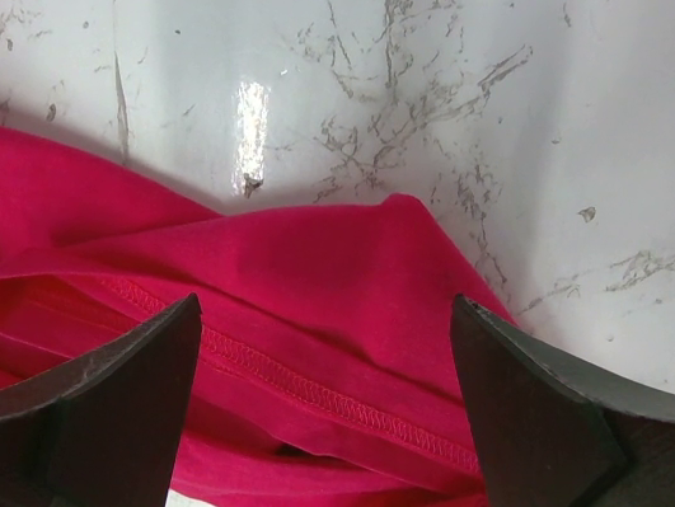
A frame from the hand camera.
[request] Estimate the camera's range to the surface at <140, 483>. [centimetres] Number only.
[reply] 10.3
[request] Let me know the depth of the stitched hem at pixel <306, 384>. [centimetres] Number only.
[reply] 17.3
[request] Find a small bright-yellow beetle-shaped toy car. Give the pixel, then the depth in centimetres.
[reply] not in view
